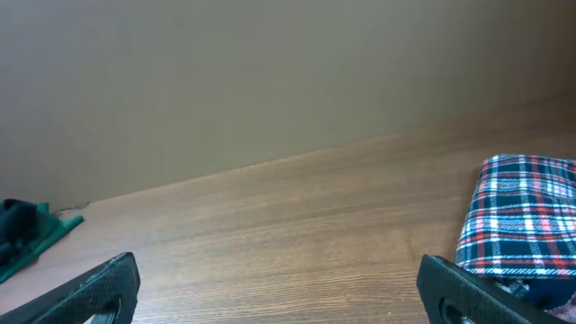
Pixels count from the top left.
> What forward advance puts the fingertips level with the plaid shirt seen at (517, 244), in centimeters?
12.9 cm along the approach axis.
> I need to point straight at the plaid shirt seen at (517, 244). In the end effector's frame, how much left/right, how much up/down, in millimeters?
Shift 201 mm right and 99 mm down.
